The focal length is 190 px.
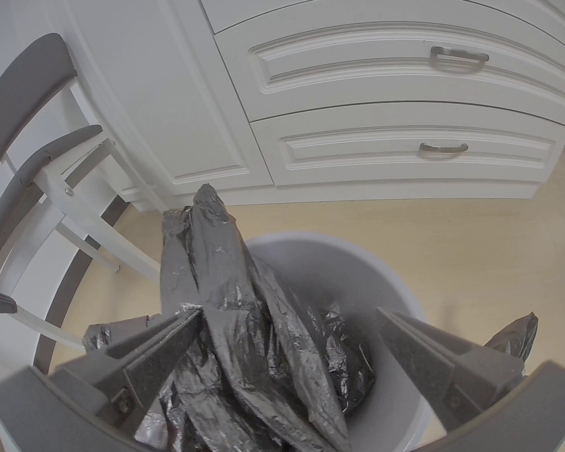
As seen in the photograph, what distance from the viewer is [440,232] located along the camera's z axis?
36.2cm

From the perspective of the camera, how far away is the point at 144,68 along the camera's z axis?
10.57 inches

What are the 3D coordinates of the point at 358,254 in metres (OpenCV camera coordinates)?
(0.063, 0.024, 0.150)

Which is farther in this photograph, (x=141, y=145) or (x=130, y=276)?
(x=130, y=276)

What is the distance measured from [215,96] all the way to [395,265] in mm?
508

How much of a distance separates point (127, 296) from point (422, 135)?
91.3 centimetres

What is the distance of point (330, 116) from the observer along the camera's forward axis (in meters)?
0.31

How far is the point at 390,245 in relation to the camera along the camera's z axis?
0.39m

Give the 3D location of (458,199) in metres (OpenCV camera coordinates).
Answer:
(0.470, -0.066, 0.387)

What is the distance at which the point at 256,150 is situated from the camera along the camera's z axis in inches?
16.24

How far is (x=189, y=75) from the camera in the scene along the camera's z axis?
28.4cm

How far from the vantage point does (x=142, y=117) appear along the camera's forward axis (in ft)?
1.23

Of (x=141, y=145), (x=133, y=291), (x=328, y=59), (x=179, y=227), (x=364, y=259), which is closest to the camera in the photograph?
(x=179, y=227)

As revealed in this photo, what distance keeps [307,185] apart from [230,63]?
32.5cm

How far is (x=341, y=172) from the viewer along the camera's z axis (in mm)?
413

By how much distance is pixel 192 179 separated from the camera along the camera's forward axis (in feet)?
1.77

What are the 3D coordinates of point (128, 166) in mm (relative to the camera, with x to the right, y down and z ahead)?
(-466, -174, 455)

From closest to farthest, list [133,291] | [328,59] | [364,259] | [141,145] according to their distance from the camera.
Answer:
[364,259]
[328,59]
[141,145]
[133,291]

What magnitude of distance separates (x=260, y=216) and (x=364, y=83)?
42.0 centimetres

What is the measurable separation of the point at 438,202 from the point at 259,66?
51.7cm

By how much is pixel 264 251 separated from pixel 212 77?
34.1cm

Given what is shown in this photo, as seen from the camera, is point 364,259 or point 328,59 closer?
point 364,259

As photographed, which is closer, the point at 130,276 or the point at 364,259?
the point at 364,259
